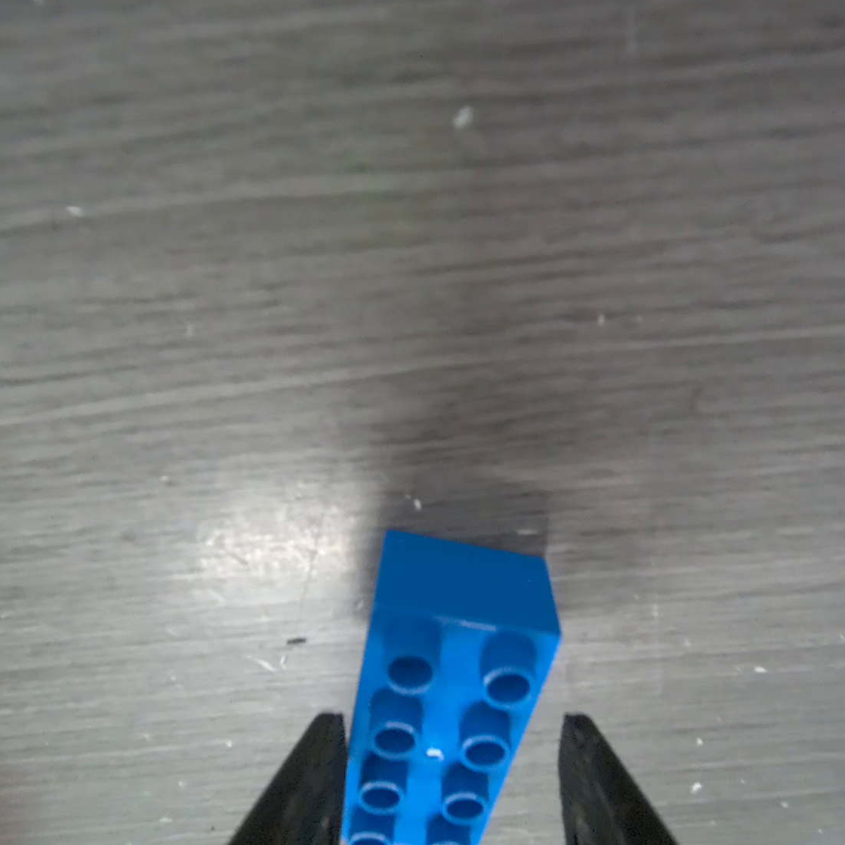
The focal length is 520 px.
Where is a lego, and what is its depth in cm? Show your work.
Pixel: (463, 627)
Endpoints: (358, 691), (529, 721)
Span in the image = sqrt((529 - 358)^2 + (721 - 691)^2) = 174 px
Physical span ≈ 3.0 cm
Depth = focal length * physical span / span in the image = 520 * 3.0 / 174 = 9.0 cm
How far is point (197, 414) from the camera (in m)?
0.088
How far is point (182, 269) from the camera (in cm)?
7.8
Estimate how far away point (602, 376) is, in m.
0.085
